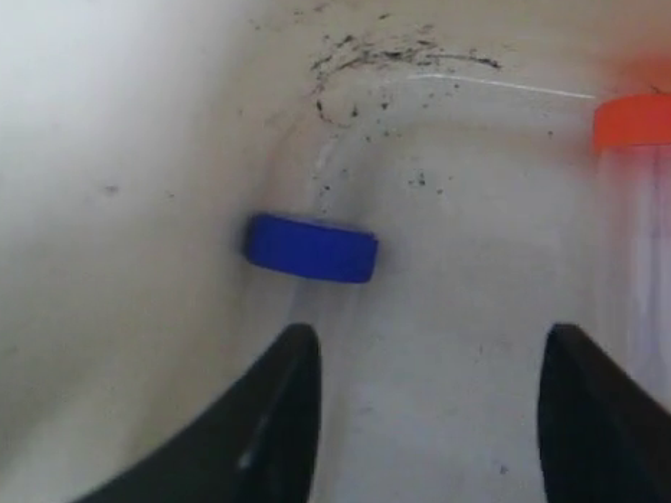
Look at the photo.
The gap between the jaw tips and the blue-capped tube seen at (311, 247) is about 82 millimetres.
